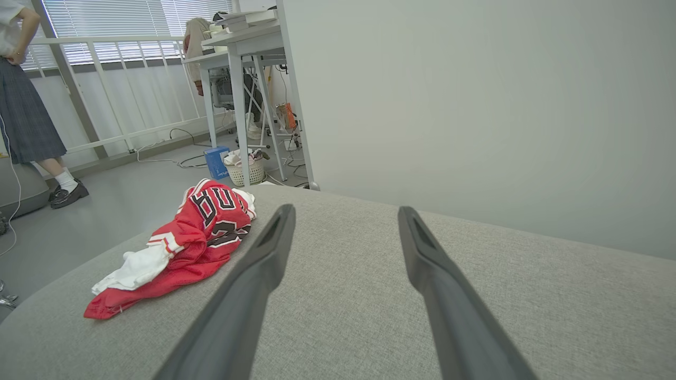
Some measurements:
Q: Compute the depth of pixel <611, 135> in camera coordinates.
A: 40.0 cm
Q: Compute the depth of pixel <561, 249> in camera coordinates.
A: 31.5 cm
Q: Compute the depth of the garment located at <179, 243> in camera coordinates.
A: 31.9 cm
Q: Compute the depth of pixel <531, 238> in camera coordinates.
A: 35.2 cm
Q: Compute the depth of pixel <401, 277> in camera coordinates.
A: 28.8 cm
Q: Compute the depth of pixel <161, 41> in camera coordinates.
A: 268.9 cm
